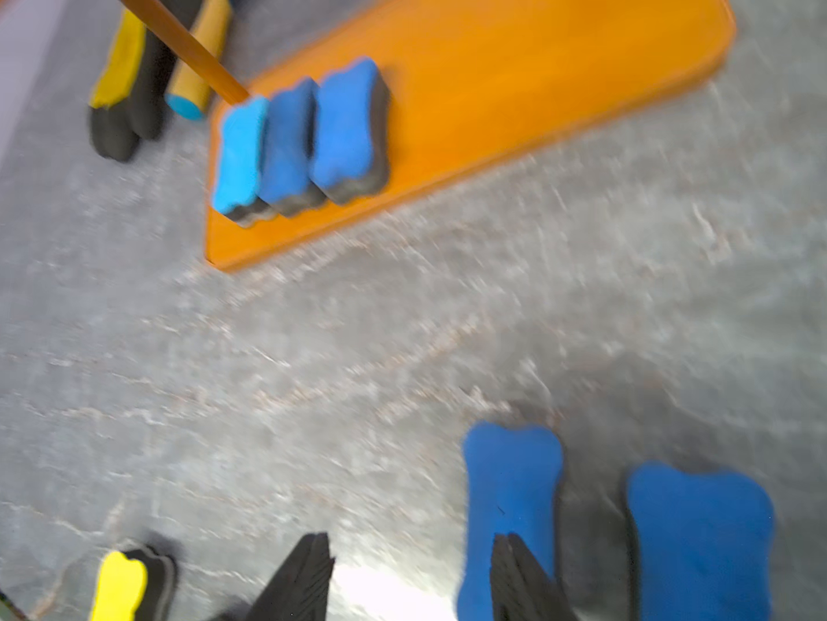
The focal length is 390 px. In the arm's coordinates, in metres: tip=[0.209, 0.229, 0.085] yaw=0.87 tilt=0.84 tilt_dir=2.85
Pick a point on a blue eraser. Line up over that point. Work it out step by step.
Blue eraser: at (351, 119)
Where the gripper would land: (468, 527)
Offset right in the image: about -0.051 m
Offset up in the image: about 0.180 m
Image right, in the arm's axes = (cos(yaw), sin(yaw)) = (cos(0.87), sin(0.87)) = (0.645, 0.764)
Image up, in the arm's axes = (-sin(yaw), cos(yaw)) = (-0.764, 0.645)
Move = offset right * image right + offset up * image up = -0.051 * (0.645, 0.764) + 0.180 * (-0.764, 0.645) = (-0.170, 0.077) m
Target = tip + move = (0.209, 0.229) + (-0.170, 0.077) = (0.039, 0.306) m
Length of the move = sqrt((-0.170)^2 + 0.077^2) = 0.187 m
Lined up before moving (within 0.02 m)? 0.187 >= 0.02, so no
